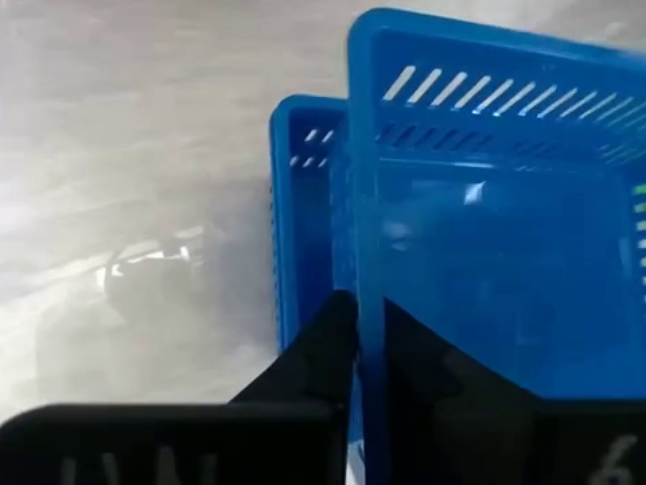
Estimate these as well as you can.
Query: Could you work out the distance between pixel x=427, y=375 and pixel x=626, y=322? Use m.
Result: 0.160
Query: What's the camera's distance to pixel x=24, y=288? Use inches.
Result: 6.6
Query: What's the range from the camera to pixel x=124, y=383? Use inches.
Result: 7.0
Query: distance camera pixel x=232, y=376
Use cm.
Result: 19.2
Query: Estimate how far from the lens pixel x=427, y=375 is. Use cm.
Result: 6.5
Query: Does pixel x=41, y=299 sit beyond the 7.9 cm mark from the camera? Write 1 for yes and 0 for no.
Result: 1
